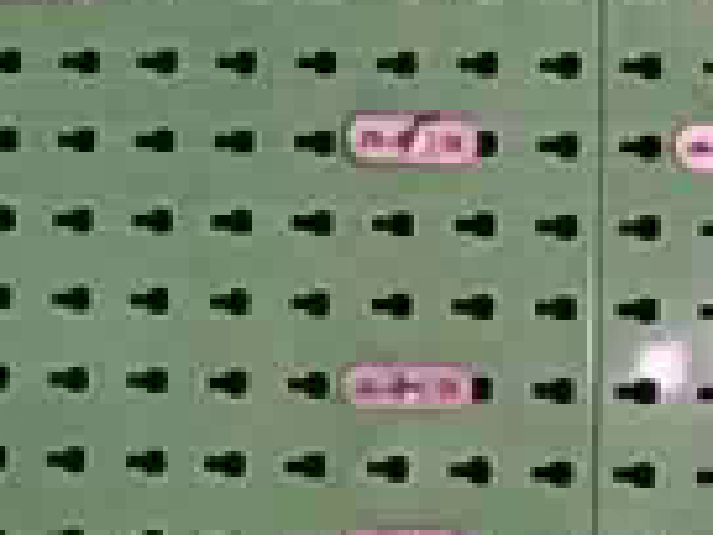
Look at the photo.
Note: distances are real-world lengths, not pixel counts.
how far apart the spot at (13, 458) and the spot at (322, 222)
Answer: Best guess: 0.243 m.
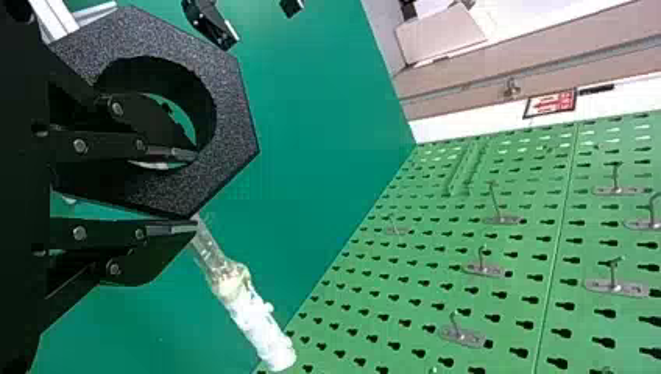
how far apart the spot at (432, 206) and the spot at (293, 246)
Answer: Best guess: 0.385 m.
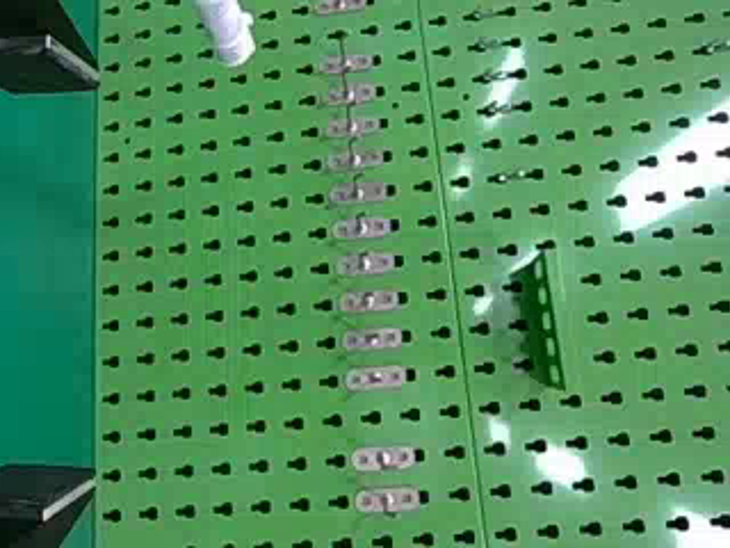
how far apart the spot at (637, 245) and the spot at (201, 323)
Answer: Best guess: 0.584 m.
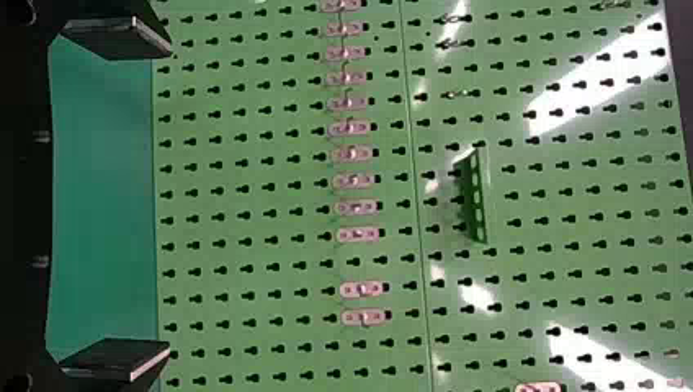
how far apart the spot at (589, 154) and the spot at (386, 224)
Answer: Best guess: 0.397 m.
